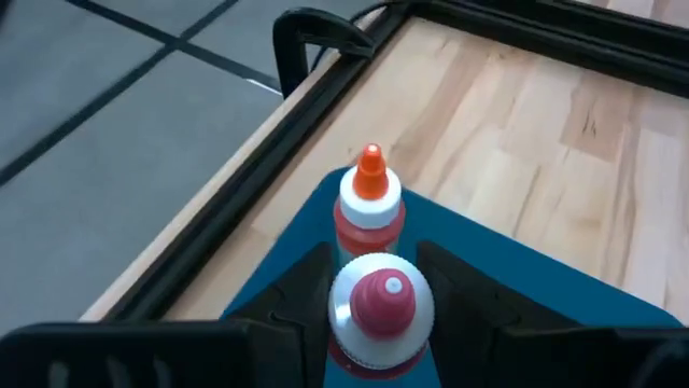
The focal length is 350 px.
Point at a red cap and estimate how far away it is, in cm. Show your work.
Pixel: (381, 300)
Endpoints: (378, 271), (388, 339)
Size in pixels = √((388 - 378)² + (339 - 271)²) = 69 px
Real size ≈ 1.6 cm
Distance from the camera = focal length · real size / size in pixels = 350 · 1.6 / 69 = 8.1 cm
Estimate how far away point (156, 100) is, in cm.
145.7
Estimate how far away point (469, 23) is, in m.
0.37
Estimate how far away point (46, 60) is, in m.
1.61
